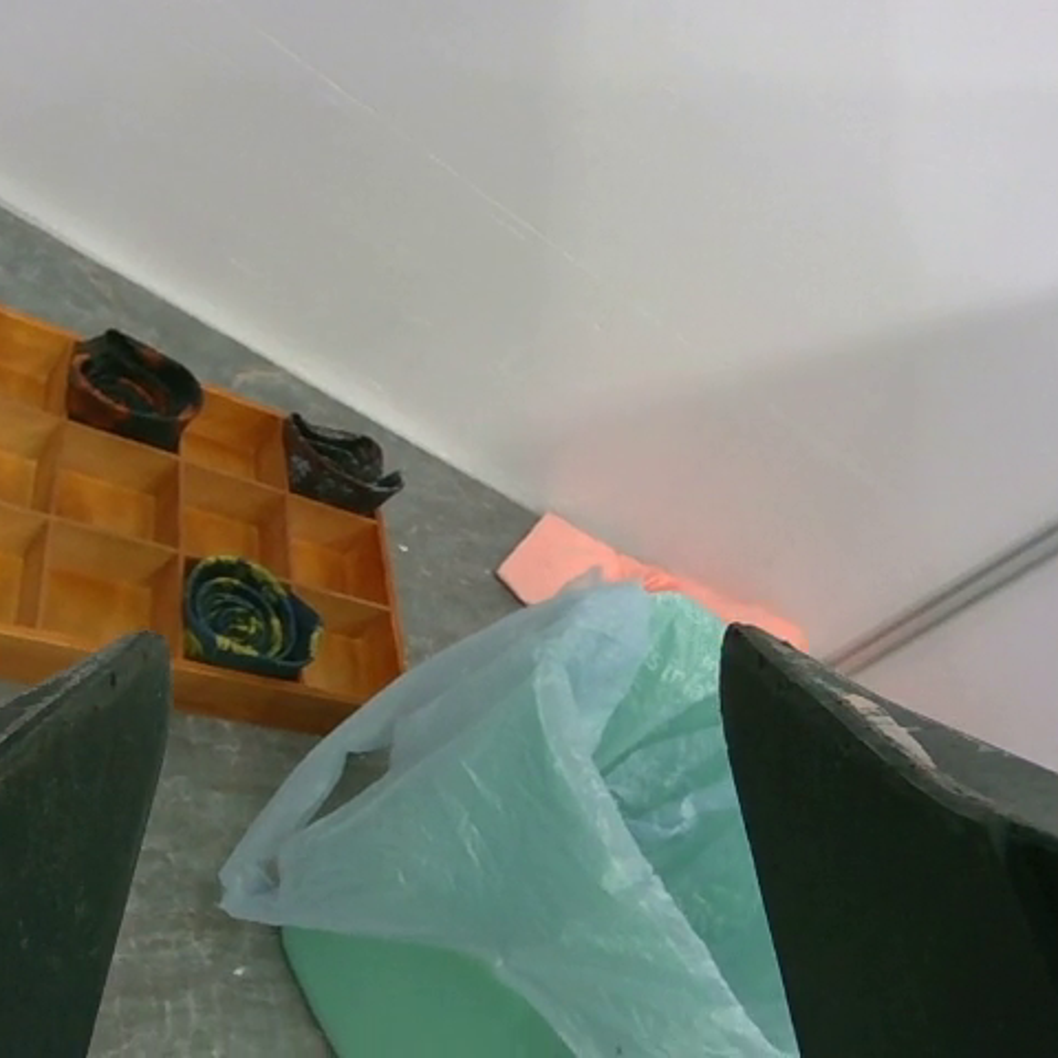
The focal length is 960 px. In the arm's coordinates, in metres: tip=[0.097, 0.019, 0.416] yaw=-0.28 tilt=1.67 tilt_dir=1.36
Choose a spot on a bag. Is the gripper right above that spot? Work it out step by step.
Bag: at (538, 849)
Where the gripper would land: left of the image
Error right in the image ≈ 0.176 m
Error up in the image ≈ 0.094 m
Image right, in the arm's axes = (cos(yaw), sin(yaw)) = (cos(-0.28), sin(-0.28)) = (0.961, -0.276)
Image up, in the arm's axes = (-sin(yaw), cos(yaw)) = (0.276, 0.961)
Move = error right × image right + error up × image up = 0.176 × (0.961, -0.276) + 0.094 × (0.276, 0.961) = (0.195, 0.042) m
Target = tip + move = (0.097, 0.019) + (0.195, 0.042) = (0.292, 0.061) m
Distance to move = √(0.195² + 0.042²) = 0.199 m
Lined up (within 0.02 m)? 0.199 ≥ 0.02, so no
